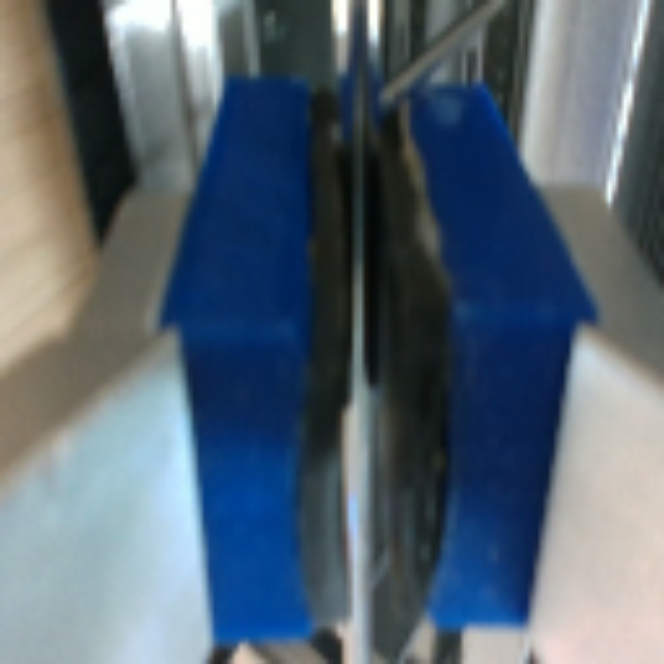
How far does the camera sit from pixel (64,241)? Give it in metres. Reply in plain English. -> Pixel (64,241) appears at a camera distance of 0.15 metres.
